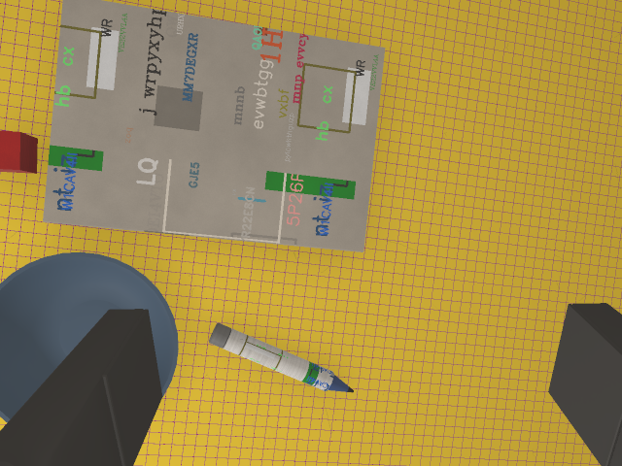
Taking depth into account, what's the distance between the block @ 17,152 and the bowl @ 65,314, in cm? Reply in plain English.
The block @ 17,152 and the bowl @ 65,314 are 12 cm apart.
Taking depth into account, what's the distance between the marker @ 276,359 and the book @ 211,128, in cm? Reply in plain English.
The marker @ 276,359 and the book @ 211,128 are 19 cm apart.
Taking depth into account, what's the distance between the spot at 286,123 and the spot at 200,343, in cm? Reply in plain English.
The spot at 286,123 and the spot at 200,343 are 19 cm apart.
Taking depth into account, what's the distance between the spot at 115,206 and the spot at 277,382, in cm? Reply in plain English.
The spot at 115,206 and the spot at 277,382 are 19 cm apart.
Taking depth into account, what's the distance between the spot at 92,59 and the spot at 224,94, in cm? Reply in plain English.
The spot at 92,59 and the spot at 224,94 are 10 cm apart.
At what distance from the camera does the marker @ 276,359 appear, in cm? Reply in plain English.
Looking through the camera, the marker @ 276,359 is about 36 cm away.
Distance of the block @ 17,152 from the lens, in cm? Reply in plain English.
From the viewpoint of this photo, the block @ 17,152 is 32 cm away.
How far back from the lens is the book @ 211,128, in cm? Reply in plain English.
The distance between the lens and the book @ 211,128 is 34 cm.
